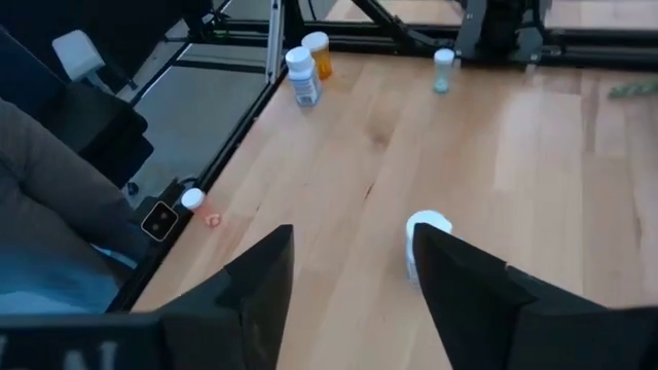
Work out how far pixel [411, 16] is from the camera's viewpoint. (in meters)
The distance between the lens and pixel [411, 16] is 0.660 meters.
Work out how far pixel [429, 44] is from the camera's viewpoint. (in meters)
The distance between the lens and pixel [429, 44] is 0.562 meters.
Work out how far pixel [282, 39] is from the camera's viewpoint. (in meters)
The distance between the lens and pixel [282, 39] is 0.618 meters.
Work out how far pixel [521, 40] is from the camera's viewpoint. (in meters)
The distance between the lens and pixel [521, 40] is 0.510 meters.
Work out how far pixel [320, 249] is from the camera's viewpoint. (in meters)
The distance between the lens and pixel [320, 249] is 0.407 meters.
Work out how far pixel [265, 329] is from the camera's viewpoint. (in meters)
The distance between the lens and pixel [265, 329] is 0.072 meters.
